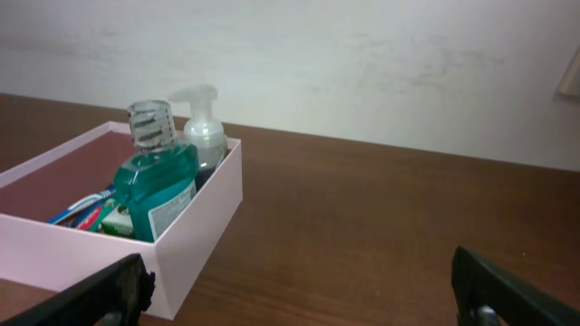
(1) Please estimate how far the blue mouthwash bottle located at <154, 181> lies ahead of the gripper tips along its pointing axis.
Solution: Approx. 13.4 centimeters
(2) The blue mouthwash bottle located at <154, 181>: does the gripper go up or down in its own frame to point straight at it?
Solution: Down
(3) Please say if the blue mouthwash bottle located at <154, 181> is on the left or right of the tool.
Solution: Left
